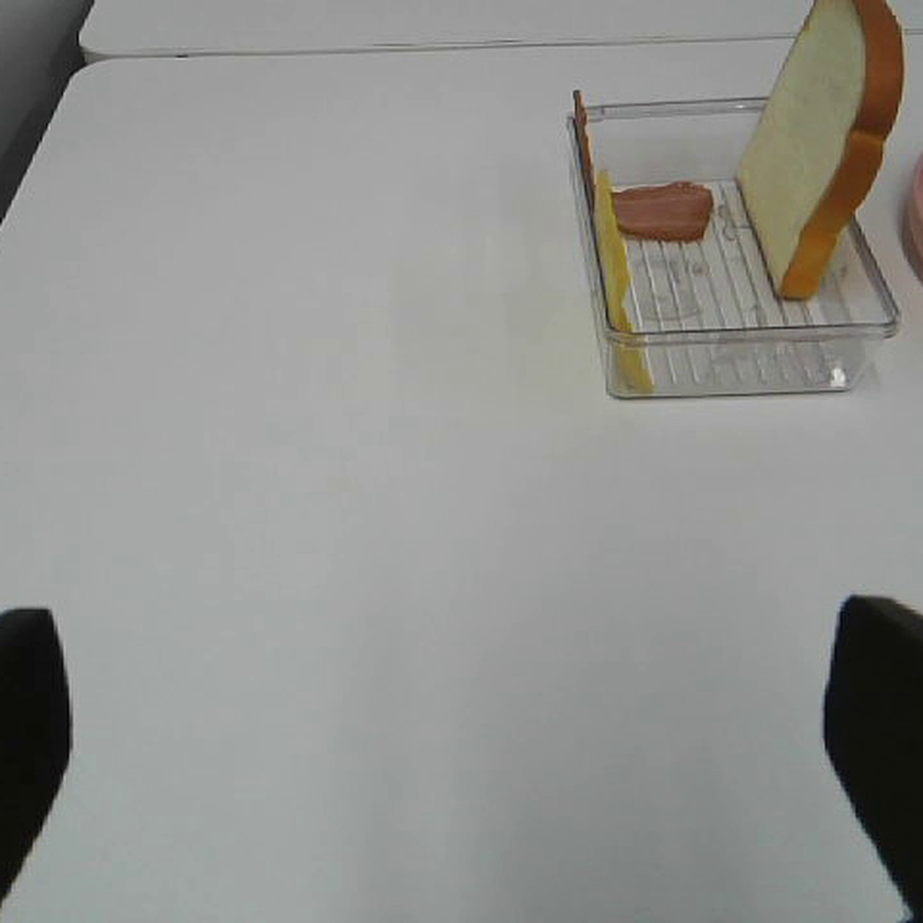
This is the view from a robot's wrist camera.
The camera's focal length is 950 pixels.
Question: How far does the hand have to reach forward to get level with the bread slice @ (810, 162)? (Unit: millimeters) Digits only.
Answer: 387

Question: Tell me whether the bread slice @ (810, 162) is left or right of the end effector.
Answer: right

